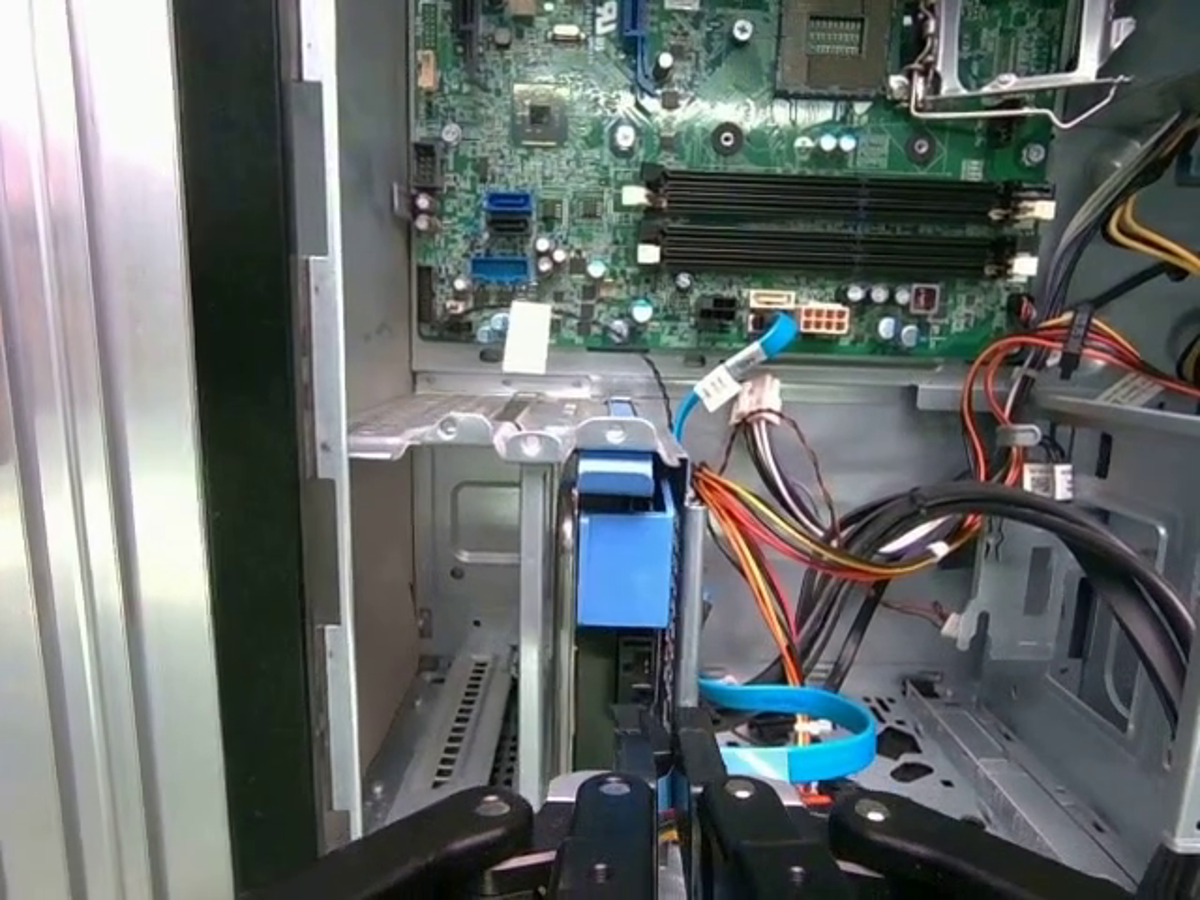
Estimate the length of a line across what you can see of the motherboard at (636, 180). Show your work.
Actual span: about 24.3 cm
Opposite edges: (411, 180), (1043, 180)
Span in pixels = 1043 - 411 = 632 px
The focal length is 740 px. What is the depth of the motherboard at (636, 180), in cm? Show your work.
Depth = focal length * actual span / span in pixels = 740 * 24.3 / 632 = 28.5 cm
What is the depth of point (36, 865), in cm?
35.6
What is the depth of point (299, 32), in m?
0.138
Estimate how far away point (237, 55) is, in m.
0.133
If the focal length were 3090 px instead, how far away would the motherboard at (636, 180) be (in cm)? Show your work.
Depth = focal length * actual span / span in pixels = 3090 * 24.3 / 632 = 118.8 cm
